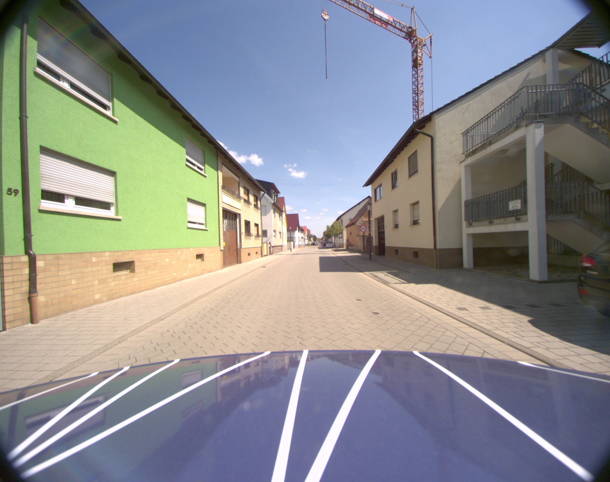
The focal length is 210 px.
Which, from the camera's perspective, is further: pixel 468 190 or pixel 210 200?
pixel 210 200

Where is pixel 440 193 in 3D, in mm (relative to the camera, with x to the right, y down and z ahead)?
(6169, -2281, 9834)

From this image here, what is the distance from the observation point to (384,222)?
17698 millimetres

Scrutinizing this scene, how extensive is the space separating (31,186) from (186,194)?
5.51 metres

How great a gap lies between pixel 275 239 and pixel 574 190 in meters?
27.0

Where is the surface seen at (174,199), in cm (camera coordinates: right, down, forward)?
(-552, -184, 897)

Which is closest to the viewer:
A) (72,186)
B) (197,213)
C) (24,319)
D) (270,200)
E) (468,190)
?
(24,319)

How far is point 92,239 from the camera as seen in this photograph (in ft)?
18.4

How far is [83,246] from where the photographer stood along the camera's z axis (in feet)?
17.7

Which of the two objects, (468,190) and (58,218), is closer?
(58,218)

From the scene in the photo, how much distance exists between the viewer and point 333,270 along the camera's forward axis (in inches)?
464

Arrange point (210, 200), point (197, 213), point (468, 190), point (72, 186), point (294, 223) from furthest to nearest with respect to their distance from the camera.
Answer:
point (294, 223) → point (210, 200) → point (197, 213) → point (468, 190) → point (72, 186)

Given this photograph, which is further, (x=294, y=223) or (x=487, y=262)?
(x=294, y=223)

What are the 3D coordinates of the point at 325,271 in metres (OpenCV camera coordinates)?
(1.03, 1.50, 11.59)

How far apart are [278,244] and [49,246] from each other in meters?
27.8

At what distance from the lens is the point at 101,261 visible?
5.77 metres

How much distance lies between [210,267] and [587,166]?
52.3 feet

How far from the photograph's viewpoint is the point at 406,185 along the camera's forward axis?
13.2 metres

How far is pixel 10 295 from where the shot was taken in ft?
13.2

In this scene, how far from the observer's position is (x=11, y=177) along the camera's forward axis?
413 cm

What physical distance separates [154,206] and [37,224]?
11.3 feet

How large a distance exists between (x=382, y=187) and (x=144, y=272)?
1695 cm

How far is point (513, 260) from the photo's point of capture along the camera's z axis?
967 cm
